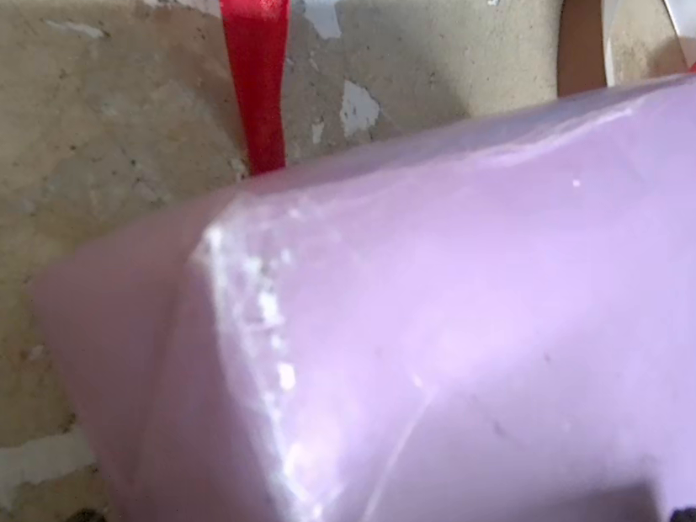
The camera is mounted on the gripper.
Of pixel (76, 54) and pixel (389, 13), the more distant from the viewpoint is pixel (389, 13).
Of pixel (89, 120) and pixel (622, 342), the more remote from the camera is pixel (89, 120).
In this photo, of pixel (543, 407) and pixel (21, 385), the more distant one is pixel (21, 385).
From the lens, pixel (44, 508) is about 0.113 m away.
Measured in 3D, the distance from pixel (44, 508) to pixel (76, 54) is 0.084 m.
